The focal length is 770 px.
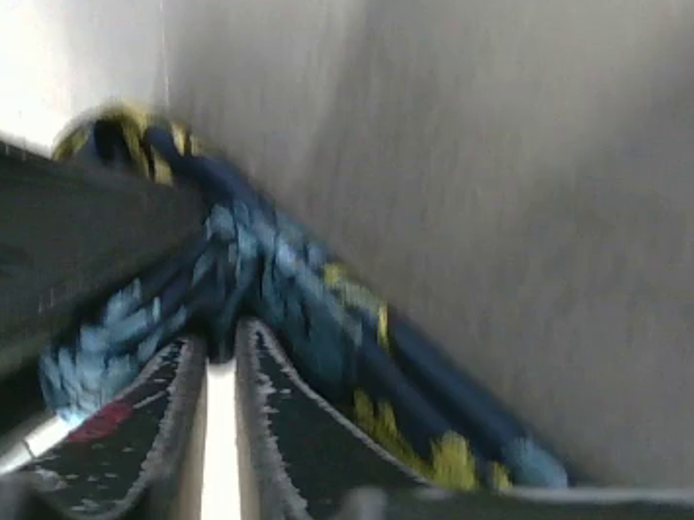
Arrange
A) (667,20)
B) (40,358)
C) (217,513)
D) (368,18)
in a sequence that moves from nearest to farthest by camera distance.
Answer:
(667,20)
(368,18)
(40,358)
(217,513)

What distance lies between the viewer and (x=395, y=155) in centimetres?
11.0

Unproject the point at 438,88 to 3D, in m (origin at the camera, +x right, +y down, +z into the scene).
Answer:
(0.012, -0.022, 0.100)

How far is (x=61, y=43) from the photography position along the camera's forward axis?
168 mm

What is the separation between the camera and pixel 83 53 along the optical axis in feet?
0.532

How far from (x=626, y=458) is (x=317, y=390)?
48mm

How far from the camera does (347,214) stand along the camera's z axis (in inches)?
4.82

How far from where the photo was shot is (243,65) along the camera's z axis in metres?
0.125

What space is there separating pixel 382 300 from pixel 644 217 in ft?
0.154

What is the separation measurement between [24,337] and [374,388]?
54 mm

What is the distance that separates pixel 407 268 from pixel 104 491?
2.40 inches

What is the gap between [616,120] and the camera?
0.281ft

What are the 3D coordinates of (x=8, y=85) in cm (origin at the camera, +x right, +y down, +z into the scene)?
(-9.3, -4.8, 19.9)

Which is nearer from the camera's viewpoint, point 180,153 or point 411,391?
point 411,391

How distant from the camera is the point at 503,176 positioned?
99mm

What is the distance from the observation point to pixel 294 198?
0.429 ft

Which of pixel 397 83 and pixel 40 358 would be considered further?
pixel 40 358

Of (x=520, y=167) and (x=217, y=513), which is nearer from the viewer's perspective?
(x=520, y=167)

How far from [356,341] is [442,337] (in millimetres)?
13

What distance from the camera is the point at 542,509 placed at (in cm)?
3.6

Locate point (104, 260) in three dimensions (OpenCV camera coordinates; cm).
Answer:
(-3.9, 0.0, 12.1)

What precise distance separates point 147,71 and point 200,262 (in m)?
0.044

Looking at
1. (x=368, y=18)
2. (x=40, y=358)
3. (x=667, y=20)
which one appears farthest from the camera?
(x=40, y=358)
